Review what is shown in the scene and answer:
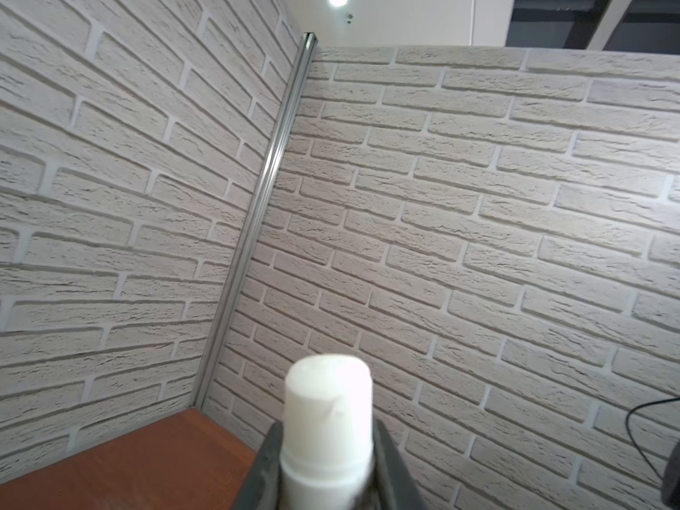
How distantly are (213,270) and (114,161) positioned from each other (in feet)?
1.037

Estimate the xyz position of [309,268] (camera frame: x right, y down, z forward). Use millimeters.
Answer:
(-77, 33, 730)

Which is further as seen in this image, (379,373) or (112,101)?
(379,373)

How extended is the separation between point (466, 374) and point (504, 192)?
1.101ft

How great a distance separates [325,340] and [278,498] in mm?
634

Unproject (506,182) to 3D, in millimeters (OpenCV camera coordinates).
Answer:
(319, -128, 599)

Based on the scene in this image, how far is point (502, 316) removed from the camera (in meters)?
0.579

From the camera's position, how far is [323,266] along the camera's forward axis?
2.354 feet

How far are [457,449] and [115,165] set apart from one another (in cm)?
76.7

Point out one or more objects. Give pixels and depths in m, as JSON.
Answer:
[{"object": "white stick", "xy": [327, 400], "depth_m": 0.070}]

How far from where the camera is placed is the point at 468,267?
60.7 cm

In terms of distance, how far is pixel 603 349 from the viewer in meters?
0.526

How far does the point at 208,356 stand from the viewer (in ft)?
2.539

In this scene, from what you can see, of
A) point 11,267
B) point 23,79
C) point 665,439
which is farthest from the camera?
point 665,439

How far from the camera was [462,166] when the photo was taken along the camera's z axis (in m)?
0.630

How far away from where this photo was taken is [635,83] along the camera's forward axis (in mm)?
550

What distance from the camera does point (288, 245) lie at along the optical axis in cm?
76.0

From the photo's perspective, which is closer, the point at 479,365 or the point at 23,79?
the point at 23,79
